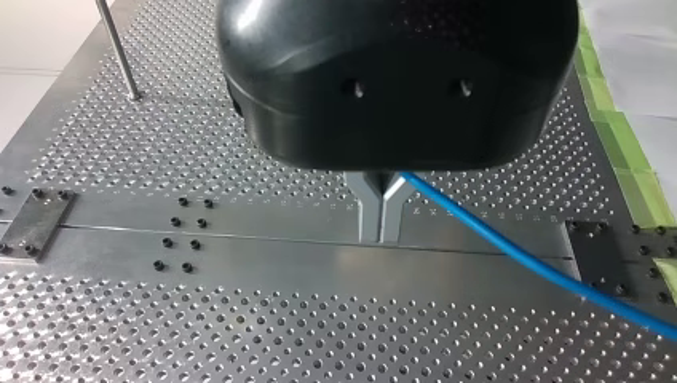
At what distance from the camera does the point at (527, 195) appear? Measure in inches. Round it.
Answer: ~23 in.
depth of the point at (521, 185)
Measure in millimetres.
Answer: ~603 mm.
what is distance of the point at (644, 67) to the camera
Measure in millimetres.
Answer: ~789 mm.
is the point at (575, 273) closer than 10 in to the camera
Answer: No.
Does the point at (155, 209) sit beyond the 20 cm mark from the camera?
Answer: Yes.
